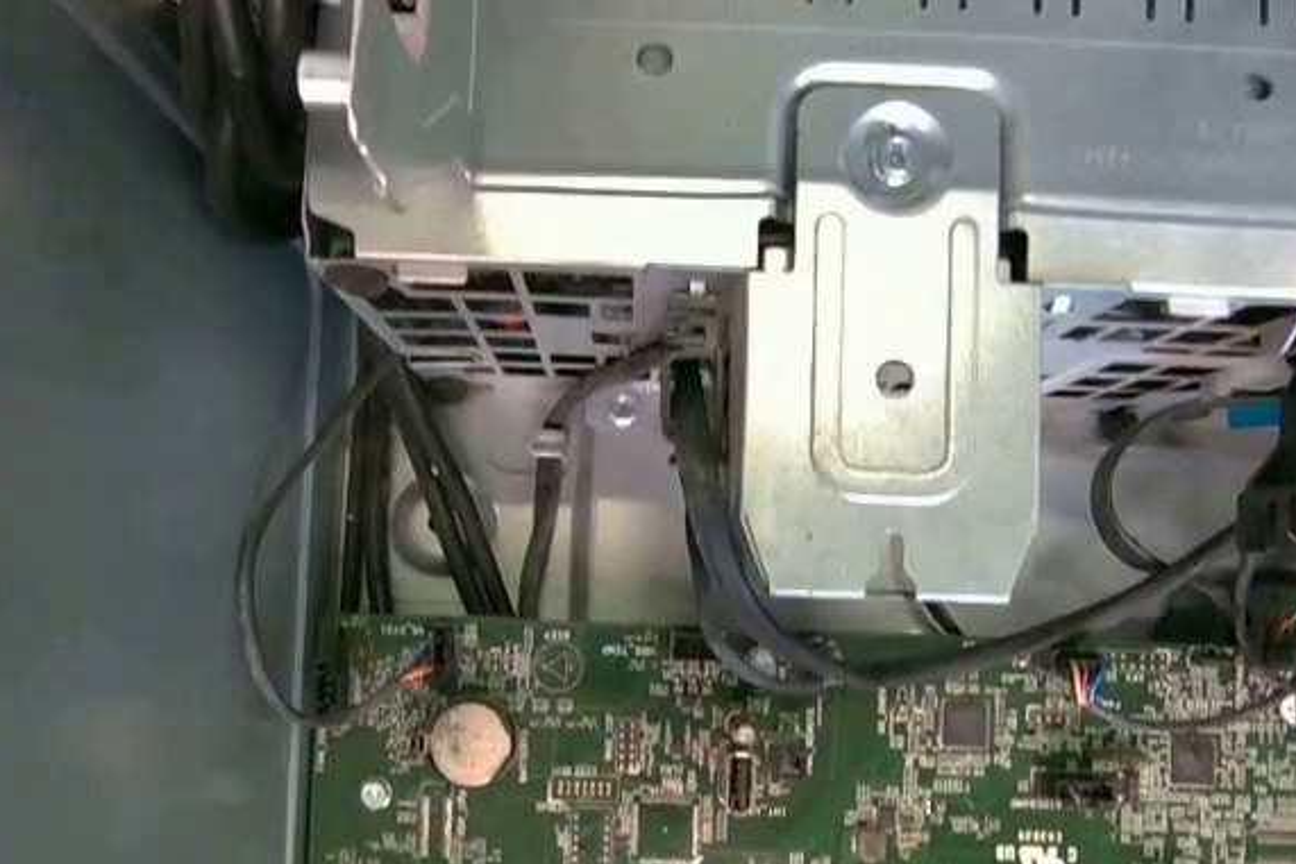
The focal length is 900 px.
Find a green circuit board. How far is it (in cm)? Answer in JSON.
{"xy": [956, 828], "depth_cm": 22.4}
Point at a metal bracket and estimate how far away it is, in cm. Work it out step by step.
Location: (886, 397)
Edges: (886, 66), (886, 590)
Size in the image = 590 - 66 = 524 px
Physical size ≈ 8.6 cm
Depth = focal length × physical size / size in the image = 900 × 8.6 / 524 = 14.8 cm
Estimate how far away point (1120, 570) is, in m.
0.239
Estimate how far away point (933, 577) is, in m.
0.144
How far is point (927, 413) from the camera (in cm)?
14.5
